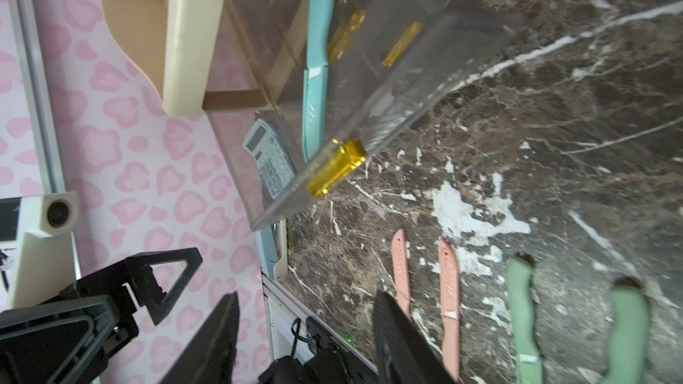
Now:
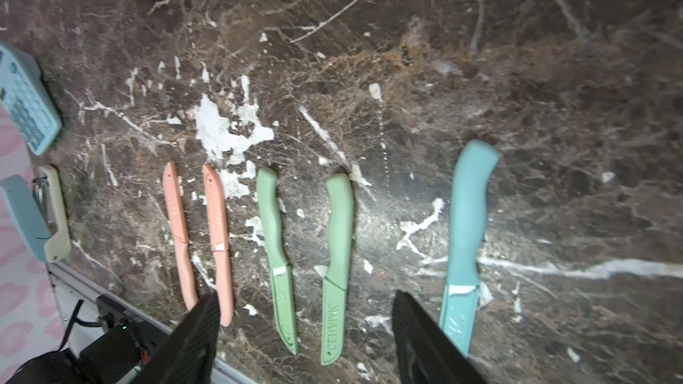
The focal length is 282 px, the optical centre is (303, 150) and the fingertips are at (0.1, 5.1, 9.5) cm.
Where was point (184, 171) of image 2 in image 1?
[414, 239]
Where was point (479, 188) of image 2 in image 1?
out of view
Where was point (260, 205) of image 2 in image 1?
[508, 290]
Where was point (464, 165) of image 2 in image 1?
out of view
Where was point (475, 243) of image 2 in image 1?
out of view
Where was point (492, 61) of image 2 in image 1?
out of view
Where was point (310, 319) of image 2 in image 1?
out of view
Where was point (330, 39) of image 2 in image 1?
[619, 157]
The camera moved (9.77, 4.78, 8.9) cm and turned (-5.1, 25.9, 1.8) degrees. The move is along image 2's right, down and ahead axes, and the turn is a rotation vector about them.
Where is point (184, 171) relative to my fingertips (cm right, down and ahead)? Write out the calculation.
Match in image 1: (414, 239)
Lens distortion: small
With the camera's turn undone = (414, 239) rotated by (5.1, -25.9, -1.8) degrees = (282, 205)
Disparity in x = 282 - 184 = 98 px
Pixels from centre = 282 - 303 = -21 px
Depth = (focal length * move right - pixels from centre * move ahead) / disparity = (282 * 9.77 - (-21) * 8.9) / 98 = (2755.14 - (-186.9)) / 98 = 2942.04 / 98 = 30.0 cm
Right of the camera = (x - centre x) * depth / focal length = (184 - 303) * 30.0 / 282 = -12.7 cm
Down from the camera = (y - centre y) * depth / focal length = (171 - 150) * 30.0 / 282 = 2.2 cm
Offset = (right, down, depth) - fingertips = (-12.7, 2.2, 30.0) - (0.1, 5.1, 9.5) = (-12.8, -2.9, 20.5) cm
Between the fingers? no
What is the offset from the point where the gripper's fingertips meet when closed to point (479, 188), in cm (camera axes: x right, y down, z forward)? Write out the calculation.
Match in image 1: out of view, so can't triangulate
Depth ~ 16.0 cm
Right of the camera ~ 10.0 cm
Down from the camera ~ 2.0 cm
Offset = (right, down, depth) - fingertips = (10.0, 2.0, 16.0) - (0.1, 5.1, 9.5) = (9.9, -3.1, 6.5) cm
Between the fingers? no
